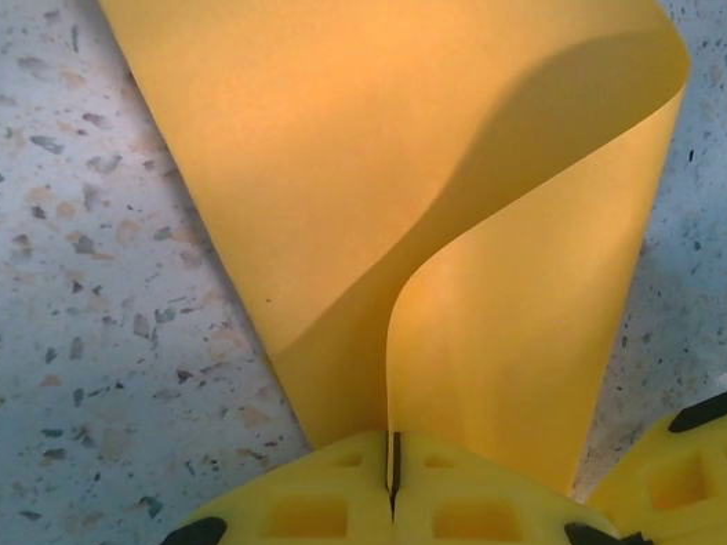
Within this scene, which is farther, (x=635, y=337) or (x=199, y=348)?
(x=635, y=337)

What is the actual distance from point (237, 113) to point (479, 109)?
0.043 meters

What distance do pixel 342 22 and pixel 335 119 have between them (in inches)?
0.62

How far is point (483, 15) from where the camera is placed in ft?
0.315

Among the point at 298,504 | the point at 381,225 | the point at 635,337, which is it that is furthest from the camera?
the point at 635,337

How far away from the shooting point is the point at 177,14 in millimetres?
78

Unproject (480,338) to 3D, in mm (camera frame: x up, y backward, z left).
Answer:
(-12, -98, -22)

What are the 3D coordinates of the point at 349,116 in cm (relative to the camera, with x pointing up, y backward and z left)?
(2.6, -8.8, 0.2)

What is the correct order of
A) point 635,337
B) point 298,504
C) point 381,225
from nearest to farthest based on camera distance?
point 298,504
point 381,225
point 635,337

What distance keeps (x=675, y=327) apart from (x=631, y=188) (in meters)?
0.037

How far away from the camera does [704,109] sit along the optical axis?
0.391ft

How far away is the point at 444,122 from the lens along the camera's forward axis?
0.310 ft

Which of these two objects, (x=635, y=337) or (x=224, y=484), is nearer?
(x=224, y=484)

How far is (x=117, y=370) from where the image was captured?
81 mm

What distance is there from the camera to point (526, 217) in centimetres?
9.8

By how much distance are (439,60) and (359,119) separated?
19mm

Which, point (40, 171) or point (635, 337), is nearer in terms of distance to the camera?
point (40, 171)

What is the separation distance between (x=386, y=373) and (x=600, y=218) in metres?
0.052

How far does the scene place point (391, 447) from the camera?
0.266 ft

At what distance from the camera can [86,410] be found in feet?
0.263

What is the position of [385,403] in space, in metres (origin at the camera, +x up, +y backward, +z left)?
(-0.023, -0.095, -0.004)

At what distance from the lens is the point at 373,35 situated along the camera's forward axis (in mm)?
89

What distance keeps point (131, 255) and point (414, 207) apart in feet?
0.151
